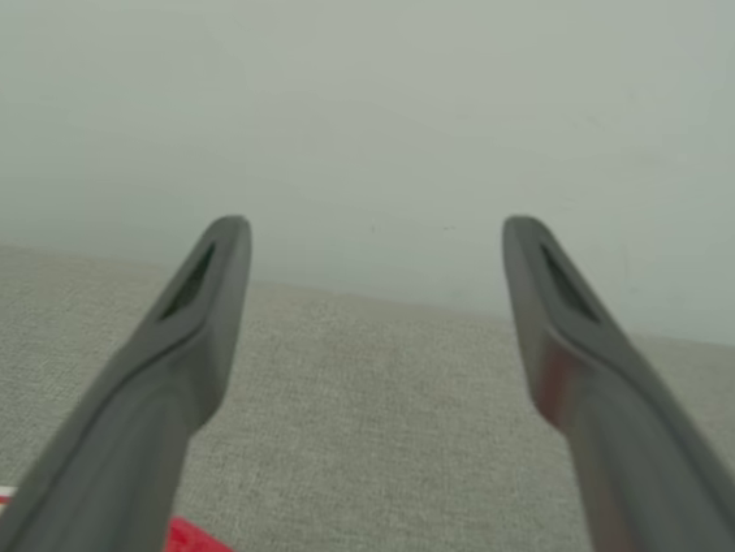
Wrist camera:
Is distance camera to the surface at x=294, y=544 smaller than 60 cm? Yes
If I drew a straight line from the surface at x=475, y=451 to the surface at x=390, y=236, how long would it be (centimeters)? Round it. Just about 33 cm.
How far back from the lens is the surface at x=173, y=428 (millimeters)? It's roughly 80 mm from the lens.
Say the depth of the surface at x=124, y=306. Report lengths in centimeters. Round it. 39 cm.
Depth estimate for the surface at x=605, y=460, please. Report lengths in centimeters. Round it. 7 cm.
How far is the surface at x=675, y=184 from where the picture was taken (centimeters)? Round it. The surface at x=675, y=184 sits about 54 cm away.
